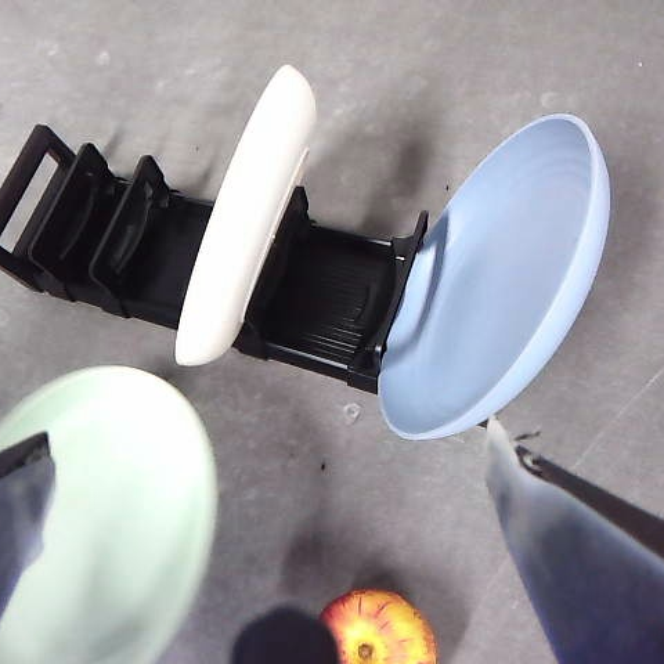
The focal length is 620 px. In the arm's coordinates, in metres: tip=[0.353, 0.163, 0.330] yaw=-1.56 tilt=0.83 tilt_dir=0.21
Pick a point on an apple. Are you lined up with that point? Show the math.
Apple: at (374, 625)
Where the gripper would land if lowered vertically: (371, 567)
Offset right in the image ~ 0.004 m
Offset up in the image ~ -0.034 m
Image right, in the arm's axes = (cos(yaw), sin(yaw)) = (cos(-1.56), sin(-1.56)) = (0.011, -1.000)
Image up, in the arm's axes = (-sin(yaw), cos(yaw)) = (1.000, 0.011)
Move = offset right * image right + offset up * image up = 0.004 * (0.011, -1.000) + (-0.034) * (1.000, 0.011) = (-0.034, -0.004) m
Target = tip + move = (0.353, 0.163) + (-0.034, -0.004) = (0.319, 0.159) m
Length of the move = sqrt((-0.034)**2 + (-0.004)**2) = 0.034 m
Lined up (within 0.02 m)? 0.034 >= 0.02, so no
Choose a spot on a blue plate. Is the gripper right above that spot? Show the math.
Blue plate: at (501, 280)
Where the gripper would land if lowered vertically: (371, 567)
Offset right in the image ~ 0.092 m
Offset up in the image ~ 0.151 m
Image right, in the arm's axes = (cos(yaw), sin(yaw)) = (cos(-1.56), sin(-1.56)) = (0.011, -1.000)
Image up, in the arm's axes = (-sin(yaw), cos(yaw)) = (1.000, 0.011)
Move = offset right * image right + offset up * image up = 0.092 * (0.011, -1.000) + 0.151 * (1.000, 0.011) = (0.152, -0.090) m
Target = tip + move = (0.353, 0.163) + (0.152, -0.090) = (0.505, 0.073) m
Length of the move = sqrt(0.152**2 + (-0.090)**2) = 0.177 m
Lined up (within 0.02 m)? 0.177 >= 0.02, so no
